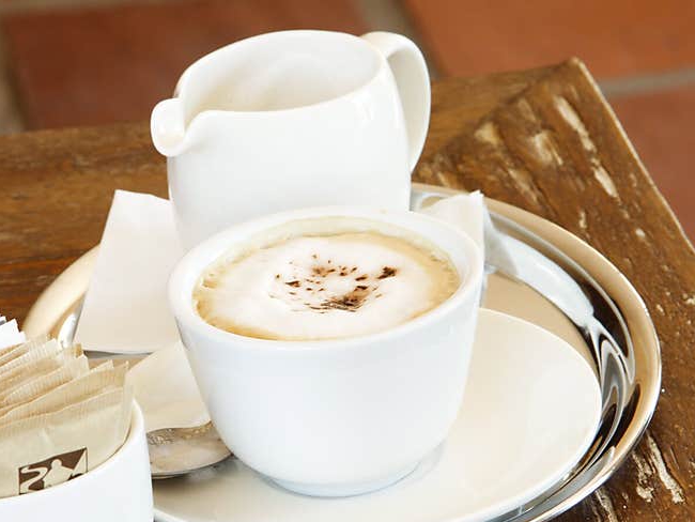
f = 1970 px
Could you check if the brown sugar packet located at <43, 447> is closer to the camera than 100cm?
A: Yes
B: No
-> A
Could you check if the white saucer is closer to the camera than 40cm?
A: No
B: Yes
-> A
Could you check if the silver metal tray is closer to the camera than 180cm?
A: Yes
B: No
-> A
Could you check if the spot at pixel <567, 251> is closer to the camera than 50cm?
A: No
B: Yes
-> A
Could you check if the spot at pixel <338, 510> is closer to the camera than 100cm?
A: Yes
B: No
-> A
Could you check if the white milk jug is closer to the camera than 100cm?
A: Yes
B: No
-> A
